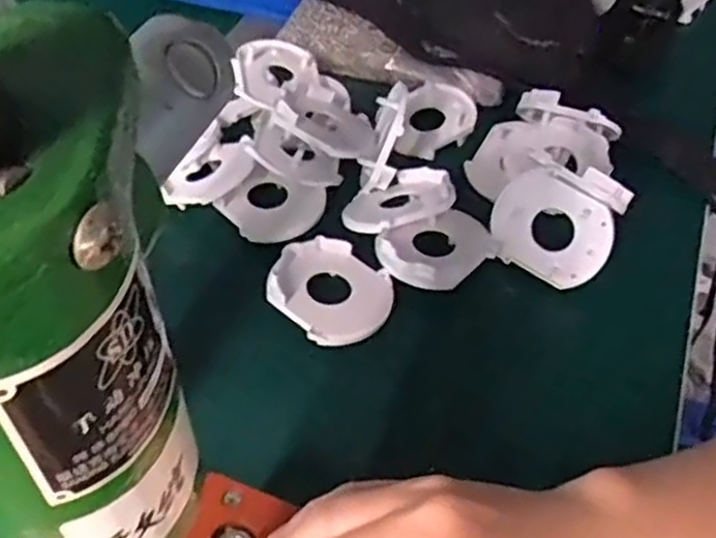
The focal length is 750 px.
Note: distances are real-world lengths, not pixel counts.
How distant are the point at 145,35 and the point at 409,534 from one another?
0.161 m

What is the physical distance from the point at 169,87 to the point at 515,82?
41.6 cm

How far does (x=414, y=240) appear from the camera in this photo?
1.495 ft

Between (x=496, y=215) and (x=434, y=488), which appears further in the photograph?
(x=496, y=215)

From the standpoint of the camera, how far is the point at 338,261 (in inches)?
17.26

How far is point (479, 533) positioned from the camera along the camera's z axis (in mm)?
231

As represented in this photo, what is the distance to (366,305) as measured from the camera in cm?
42.0

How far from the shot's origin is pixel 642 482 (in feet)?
0.923

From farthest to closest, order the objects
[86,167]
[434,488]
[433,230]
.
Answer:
[433,230] → [434,488] → [86,167]

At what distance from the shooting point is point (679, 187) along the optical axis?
0.514 metres

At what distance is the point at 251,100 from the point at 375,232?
14.2 centimetres

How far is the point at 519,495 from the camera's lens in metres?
0.263

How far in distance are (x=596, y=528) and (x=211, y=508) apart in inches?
5.53

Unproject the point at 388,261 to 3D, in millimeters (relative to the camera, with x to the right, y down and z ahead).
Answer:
(18, -4, 434)

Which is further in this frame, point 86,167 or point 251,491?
point 251,491

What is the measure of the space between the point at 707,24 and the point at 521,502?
21.44 inches

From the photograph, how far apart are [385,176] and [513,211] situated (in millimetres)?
82

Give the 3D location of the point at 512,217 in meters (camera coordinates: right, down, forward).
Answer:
(0.091, -0.030, 0.443)

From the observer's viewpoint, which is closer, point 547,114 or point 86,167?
point 86,167

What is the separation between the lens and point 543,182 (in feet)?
1.413

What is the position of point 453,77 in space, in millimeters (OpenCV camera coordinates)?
(70, -141, 552)

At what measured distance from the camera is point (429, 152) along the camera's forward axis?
522 mm

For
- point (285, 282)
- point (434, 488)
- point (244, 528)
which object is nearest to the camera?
point (434, 488)
